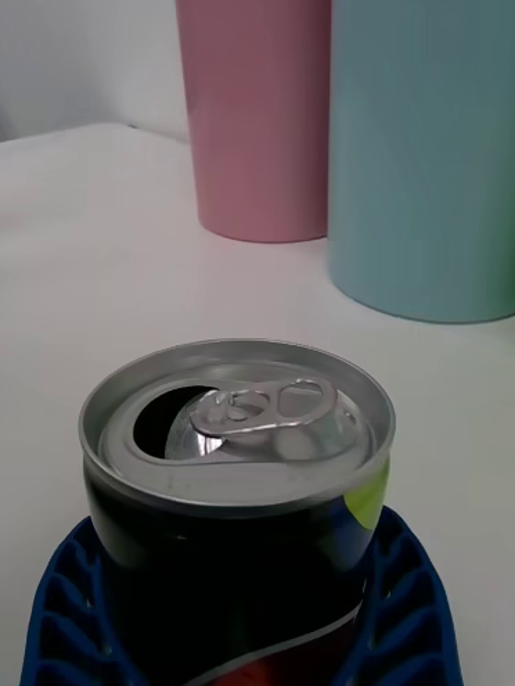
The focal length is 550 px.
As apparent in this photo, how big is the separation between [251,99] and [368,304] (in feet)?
0.56

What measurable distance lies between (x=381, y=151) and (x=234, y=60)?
14.5cm

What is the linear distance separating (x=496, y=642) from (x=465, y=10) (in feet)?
0.85

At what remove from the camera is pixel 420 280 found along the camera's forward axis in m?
0.33

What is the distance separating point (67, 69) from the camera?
2.993 feet

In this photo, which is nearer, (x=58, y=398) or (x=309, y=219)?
(x=58, y=398)

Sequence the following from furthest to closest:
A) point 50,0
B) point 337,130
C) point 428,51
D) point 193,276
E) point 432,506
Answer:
point 50,0 → point 193,276 → point 337,130 → point 428,51 → point 432,506

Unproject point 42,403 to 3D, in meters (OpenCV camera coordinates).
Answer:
(-0.114, 0.032, 0.285)

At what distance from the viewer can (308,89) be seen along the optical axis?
0.38 m

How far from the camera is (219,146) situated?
42.1cm

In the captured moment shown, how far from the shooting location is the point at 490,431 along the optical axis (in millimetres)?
260

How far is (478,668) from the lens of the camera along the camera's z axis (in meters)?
0.17

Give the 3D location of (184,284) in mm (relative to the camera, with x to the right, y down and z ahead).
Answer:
(-53, -42, 394)

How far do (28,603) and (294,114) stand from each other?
34.5 centimetres

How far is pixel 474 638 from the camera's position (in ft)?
0.59

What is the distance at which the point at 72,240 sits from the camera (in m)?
0.47

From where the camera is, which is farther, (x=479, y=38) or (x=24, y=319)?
(x=24, y=319)
